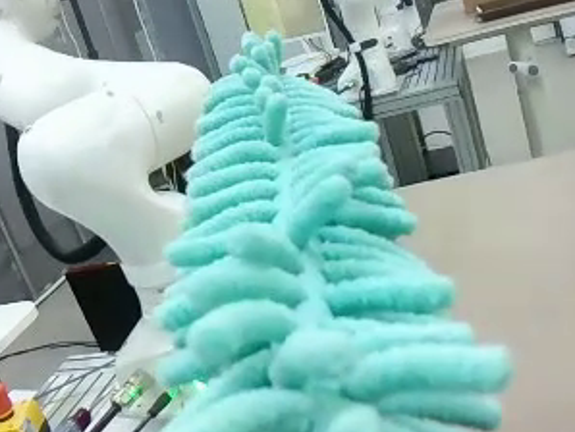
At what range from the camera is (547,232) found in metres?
0.666

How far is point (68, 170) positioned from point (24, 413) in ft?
1.192

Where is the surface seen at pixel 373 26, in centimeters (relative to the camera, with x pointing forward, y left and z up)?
(197.2, -25.2, 55.6)

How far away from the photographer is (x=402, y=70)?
2.302m

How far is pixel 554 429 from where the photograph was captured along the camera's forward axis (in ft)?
1.345

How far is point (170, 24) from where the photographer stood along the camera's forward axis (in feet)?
16.559

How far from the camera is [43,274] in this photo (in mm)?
4573

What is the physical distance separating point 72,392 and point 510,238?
2.177 ft

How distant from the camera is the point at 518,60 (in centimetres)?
194.6

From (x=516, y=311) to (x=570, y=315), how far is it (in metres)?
0.050

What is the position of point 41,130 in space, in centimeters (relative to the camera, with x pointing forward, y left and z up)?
(68.8, 25.6, 8.9)

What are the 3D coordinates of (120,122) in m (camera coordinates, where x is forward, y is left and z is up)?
(0.715, 0.176, 0.098)

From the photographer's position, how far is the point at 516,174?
0.832 metres

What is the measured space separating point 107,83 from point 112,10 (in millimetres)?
4366

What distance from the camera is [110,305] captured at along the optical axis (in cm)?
243.2

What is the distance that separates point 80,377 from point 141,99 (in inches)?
19.22

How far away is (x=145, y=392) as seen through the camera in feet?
2.628

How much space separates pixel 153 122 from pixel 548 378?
1.597ft
